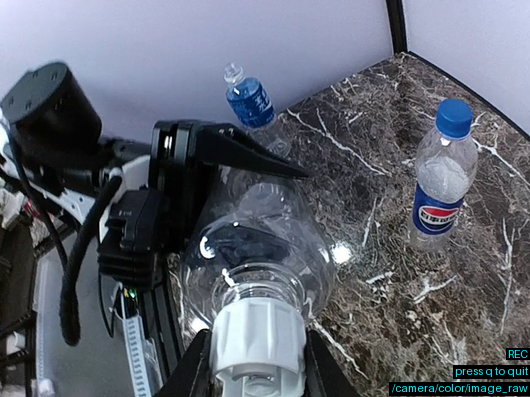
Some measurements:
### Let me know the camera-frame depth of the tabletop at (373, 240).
roughly 38.7 centimeters

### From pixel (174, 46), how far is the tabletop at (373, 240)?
roughly 49.6 centimeters

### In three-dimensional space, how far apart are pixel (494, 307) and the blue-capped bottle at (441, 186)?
roughly 21.0 centimeters

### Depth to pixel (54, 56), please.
roughly 39.9 centimeters

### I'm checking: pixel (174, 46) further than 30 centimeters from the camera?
yes

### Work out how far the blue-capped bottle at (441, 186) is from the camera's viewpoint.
roughly 22.4 centimeters

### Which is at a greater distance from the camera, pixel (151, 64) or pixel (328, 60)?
pixel (328, 60)

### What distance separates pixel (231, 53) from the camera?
roughly 53.2 centimeters

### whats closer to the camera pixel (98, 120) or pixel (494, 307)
pixel (98, 120)

